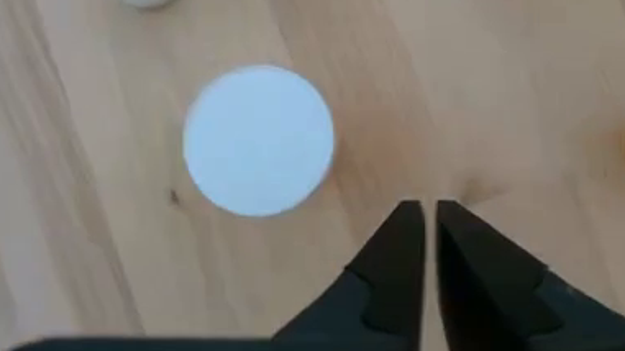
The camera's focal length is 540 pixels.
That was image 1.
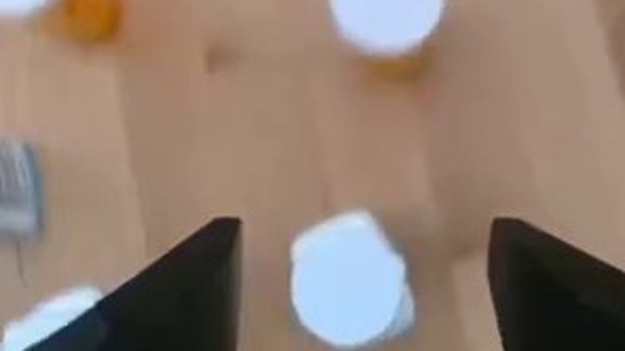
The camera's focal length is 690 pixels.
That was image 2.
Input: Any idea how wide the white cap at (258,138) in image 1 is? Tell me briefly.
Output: My estimate is 4.3 centimetres.
